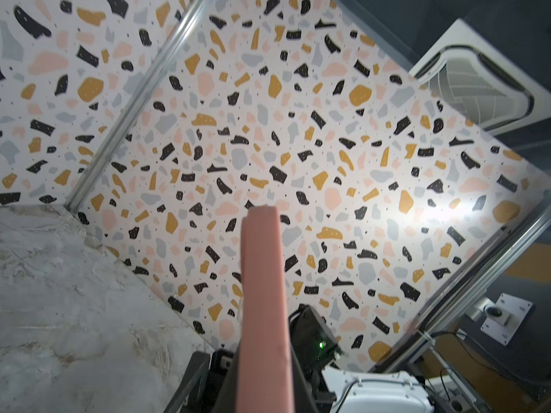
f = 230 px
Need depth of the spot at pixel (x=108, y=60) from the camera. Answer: About 0.549 meters.
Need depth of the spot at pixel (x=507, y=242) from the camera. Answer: About 0.639 meters.
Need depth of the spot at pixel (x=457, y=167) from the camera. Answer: About 0.701 meters.
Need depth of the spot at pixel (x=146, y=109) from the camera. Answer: About 0.696 meters.
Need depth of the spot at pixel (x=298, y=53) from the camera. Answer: About 0.703 meters.
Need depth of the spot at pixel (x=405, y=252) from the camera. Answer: About 0.698 meters.
